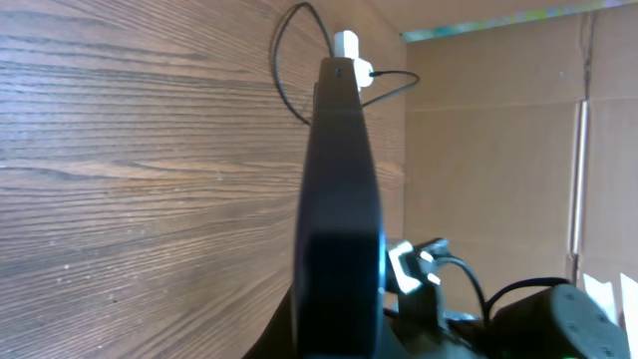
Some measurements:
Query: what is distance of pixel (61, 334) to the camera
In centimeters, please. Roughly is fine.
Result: 26
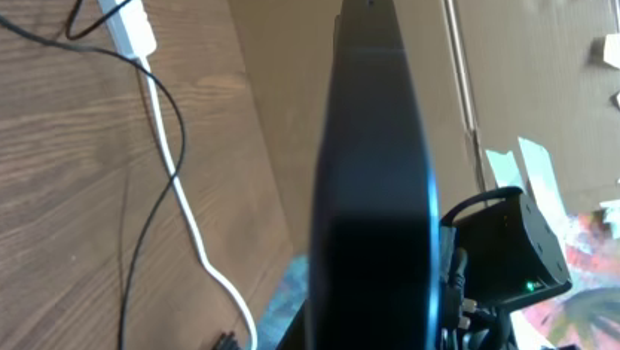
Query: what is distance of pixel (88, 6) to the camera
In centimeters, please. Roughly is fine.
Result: 57
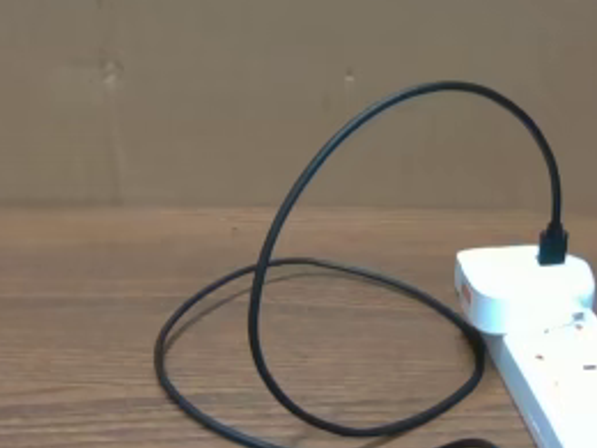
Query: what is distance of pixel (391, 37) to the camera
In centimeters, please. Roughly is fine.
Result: 58
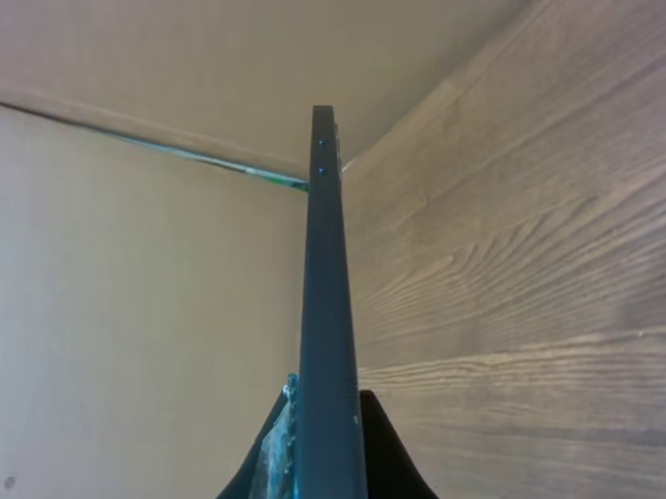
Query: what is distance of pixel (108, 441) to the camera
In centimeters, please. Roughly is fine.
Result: 78
